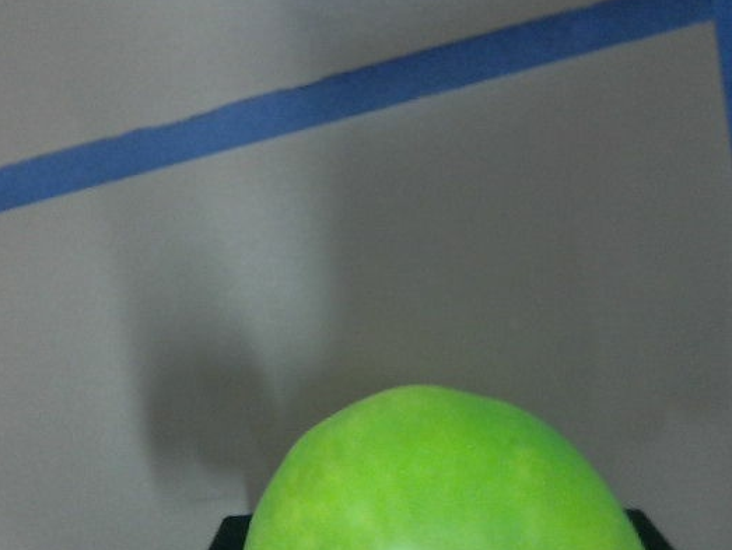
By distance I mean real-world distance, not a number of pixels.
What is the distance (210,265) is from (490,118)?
0.080 metres

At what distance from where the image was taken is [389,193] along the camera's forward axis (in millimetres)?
164

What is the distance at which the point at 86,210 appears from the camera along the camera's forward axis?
16.7cm

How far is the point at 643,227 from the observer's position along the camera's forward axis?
0.163m

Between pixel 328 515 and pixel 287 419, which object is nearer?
pixel 328 515

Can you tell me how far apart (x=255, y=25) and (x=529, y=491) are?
123 millimetres

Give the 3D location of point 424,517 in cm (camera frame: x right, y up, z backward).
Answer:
(1.1, -4.3, -11.5)

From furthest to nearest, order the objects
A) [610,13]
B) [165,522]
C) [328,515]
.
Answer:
[165,522] > [610,13] > [328,515]

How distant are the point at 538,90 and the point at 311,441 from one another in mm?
99

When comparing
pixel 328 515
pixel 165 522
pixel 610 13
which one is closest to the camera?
pixel 328 515

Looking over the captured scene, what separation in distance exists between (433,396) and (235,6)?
0.104 m

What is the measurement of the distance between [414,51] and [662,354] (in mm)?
100

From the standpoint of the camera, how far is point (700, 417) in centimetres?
17.0

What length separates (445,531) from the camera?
0.113 meters

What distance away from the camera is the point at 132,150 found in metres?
0.165

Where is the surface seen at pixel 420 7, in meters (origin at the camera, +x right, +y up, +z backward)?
(0.013, 0.064, -0.158)

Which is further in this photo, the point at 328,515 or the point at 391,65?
the point at 391,65

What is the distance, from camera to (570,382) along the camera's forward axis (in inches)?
6.67

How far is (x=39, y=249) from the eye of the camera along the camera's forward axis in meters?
0.169

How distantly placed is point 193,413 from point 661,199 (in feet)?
0.438

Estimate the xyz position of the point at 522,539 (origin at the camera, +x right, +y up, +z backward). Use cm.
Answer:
(2.8, -4.7, -11.2)

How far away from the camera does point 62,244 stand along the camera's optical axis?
0.169 m

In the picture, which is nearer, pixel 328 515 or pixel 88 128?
pixel 328 515
